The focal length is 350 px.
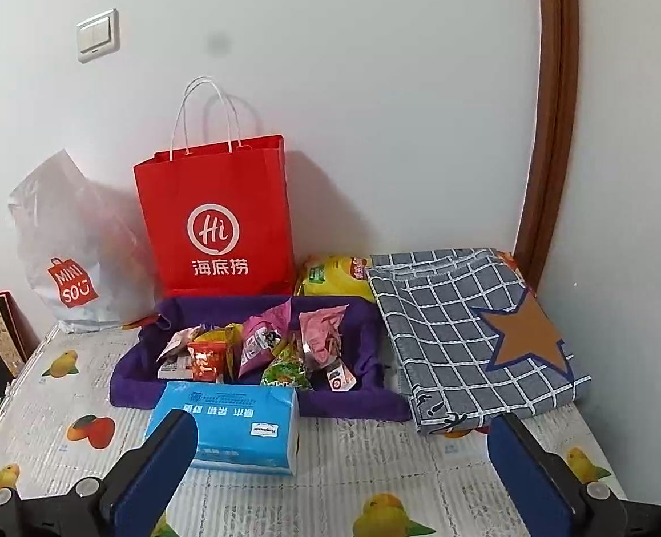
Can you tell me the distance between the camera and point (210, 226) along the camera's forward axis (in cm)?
50.8

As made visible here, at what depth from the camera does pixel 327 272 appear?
59.5 centimetres

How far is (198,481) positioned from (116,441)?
0.133 m

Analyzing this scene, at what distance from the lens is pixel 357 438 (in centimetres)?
35.9

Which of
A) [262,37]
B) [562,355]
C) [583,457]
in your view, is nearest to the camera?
[583,457]

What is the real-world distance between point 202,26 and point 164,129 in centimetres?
19.0

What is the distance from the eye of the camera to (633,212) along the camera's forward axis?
367mm

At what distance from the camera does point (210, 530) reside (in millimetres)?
254

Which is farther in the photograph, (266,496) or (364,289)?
(364,289)

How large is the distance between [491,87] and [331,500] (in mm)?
658

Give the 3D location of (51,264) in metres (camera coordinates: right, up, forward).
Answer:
(-0.477, 0.026, 0.464)

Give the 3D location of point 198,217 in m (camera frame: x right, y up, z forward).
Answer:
(-0.197, 0.081, 0.500)

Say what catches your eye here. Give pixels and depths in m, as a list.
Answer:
- blue tissue pack (226,431): 0.303 m
- red paper bag (215,223): 0.506 m
- purple cloth tray (135,377): 0.407 m
- yellow snack bag (332,274): 0.593 m
- folded checked cloth (472,331): 0.482 m
- white plastic shopping bag (72,263): 0.462 m

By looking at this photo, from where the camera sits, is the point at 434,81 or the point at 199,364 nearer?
the point at 199,364

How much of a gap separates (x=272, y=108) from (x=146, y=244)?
34.5cm

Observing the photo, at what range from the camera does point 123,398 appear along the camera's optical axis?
1.266 ft

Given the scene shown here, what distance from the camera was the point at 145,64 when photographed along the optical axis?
46.4cm

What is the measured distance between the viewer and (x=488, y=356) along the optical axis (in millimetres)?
438
